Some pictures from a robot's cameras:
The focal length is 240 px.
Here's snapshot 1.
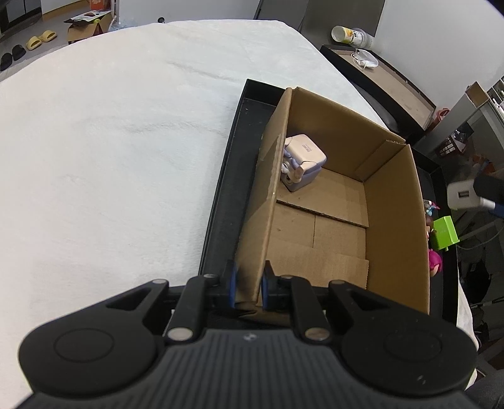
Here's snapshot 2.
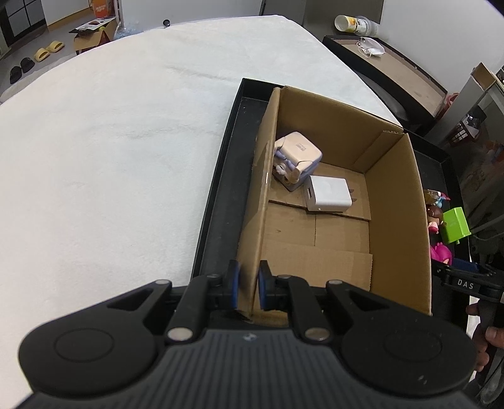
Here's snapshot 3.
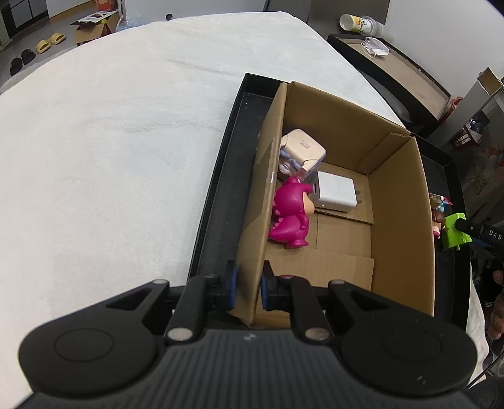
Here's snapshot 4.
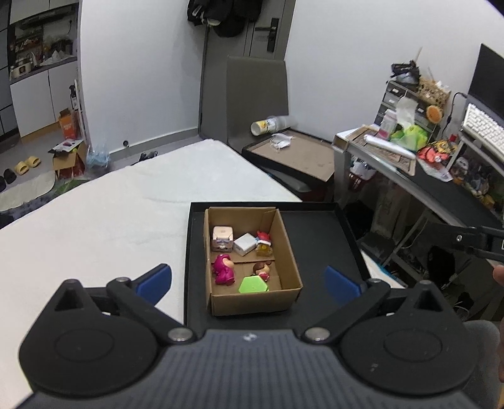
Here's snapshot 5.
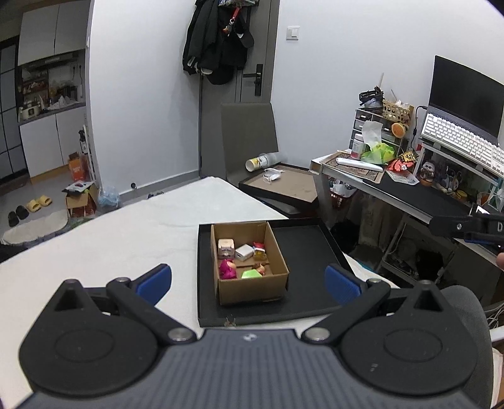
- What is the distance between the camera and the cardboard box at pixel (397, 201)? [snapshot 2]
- 0.212 m
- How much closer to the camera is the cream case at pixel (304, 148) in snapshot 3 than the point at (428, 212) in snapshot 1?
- 0.090 m
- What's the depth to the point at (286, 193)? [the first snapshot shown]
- 0.250 m
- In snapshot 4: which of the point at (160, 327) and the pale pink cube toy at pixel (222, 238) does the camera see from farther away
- The pale pink cube toy at pixel (222, 238)
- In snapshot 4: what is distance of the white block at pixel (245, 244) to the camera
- 0.505 m
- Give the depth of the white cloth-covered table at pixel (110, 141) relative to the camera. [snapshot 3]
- 0.245 m
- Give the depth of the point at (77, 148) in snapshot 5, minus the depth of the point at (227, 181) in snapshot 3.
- 1.872 m
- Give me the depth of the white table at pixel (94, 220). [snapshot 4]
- 0.531 m
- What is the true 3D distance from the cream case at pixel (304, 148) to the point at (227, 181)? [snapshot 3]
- 0.088 m
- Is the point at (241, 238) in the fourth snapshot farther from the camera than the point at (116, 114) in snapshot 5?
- No
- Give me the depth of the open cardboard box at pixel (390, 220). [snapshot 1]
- 0.226 m
